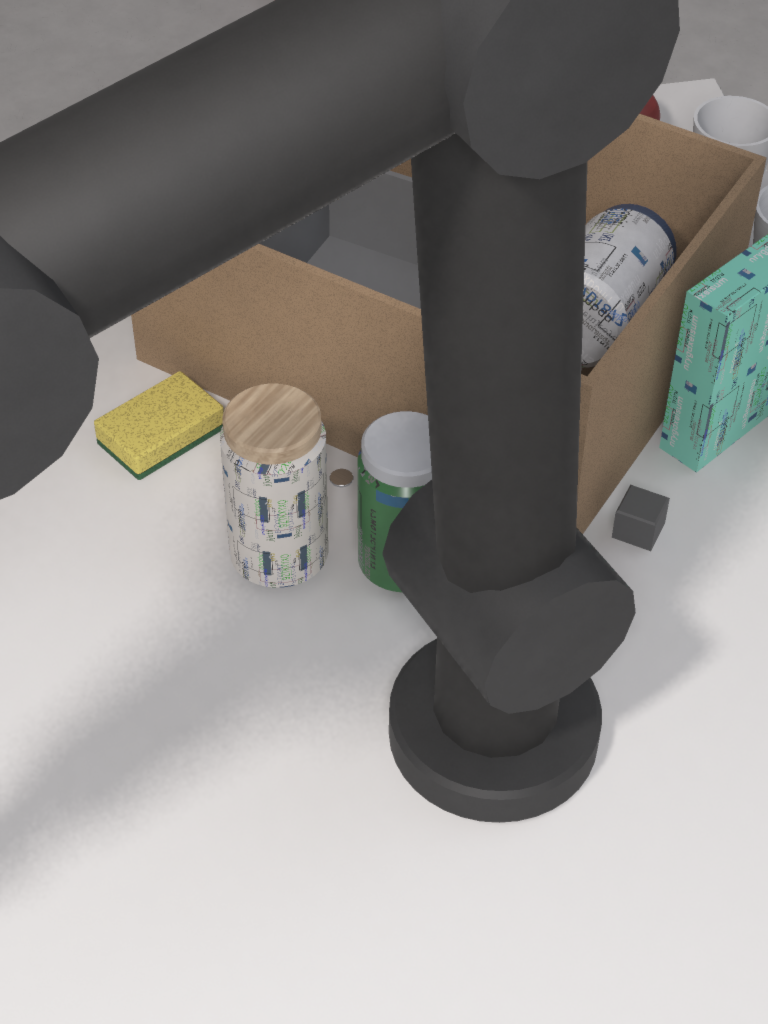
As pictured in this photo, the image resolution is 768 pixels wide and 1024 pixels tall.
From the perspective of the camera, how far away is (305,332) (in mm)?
1316

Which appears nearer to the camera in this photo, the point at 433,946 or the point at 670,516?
the point at 433,946

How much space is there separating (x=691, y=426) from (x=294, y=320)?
312 millimetres

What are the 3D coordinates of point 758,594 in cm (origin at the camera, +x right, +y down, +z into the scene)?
(27.4, 6.0, 129.2)

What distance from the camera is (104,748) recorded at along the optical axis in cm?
119.7

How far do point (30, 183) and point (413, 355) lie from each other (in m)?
0.623

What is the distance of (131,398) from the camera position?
1424 millimetres

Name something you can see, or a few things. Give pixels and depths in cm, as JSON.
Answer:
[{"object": "jar", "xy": [275, 485], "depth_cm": 120.4}, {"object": "coin", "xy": [341, 477], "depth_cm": 136.5}]

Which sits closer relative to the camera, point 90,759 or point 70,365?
point 70,365

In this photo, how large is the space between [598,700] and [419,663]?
12.3 cm

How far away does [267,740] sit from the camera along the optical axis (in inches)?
47.32

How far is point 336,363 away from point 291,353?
1.64 inches

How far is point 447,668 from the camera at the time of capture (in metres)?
1.113

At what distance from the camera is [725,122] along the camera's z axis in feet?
5.034

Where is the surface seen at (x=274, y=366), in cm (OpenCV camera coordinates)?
(-8.4, -11.2, 136.3)

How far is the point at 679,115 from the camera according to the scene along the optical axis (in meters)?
1.690

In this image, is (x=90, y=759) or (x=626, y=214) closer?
(x=90, y=759)

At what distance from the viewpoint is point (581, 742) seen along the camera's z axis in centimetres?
116.1
